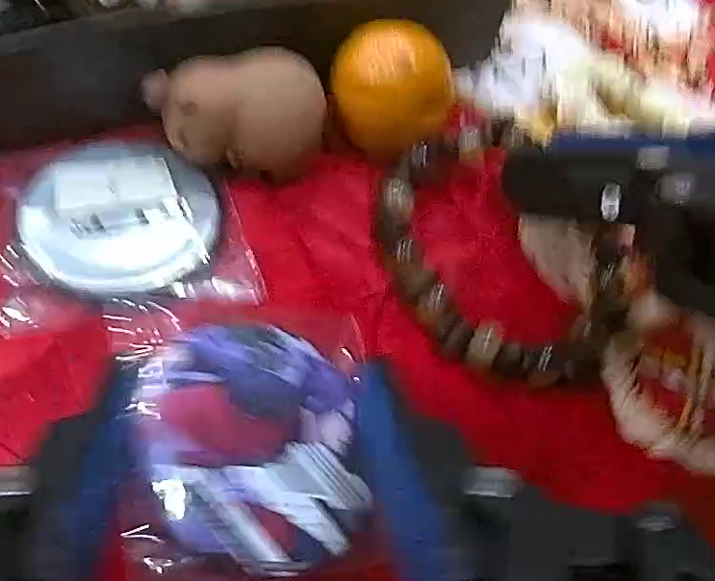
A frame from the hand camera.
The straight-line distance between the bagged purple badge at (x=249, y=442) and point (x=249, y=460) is 4 mm.
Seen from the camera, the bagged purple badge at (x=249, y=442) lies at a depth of 108 mm.
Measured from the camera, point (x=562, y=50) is 228 mm away.
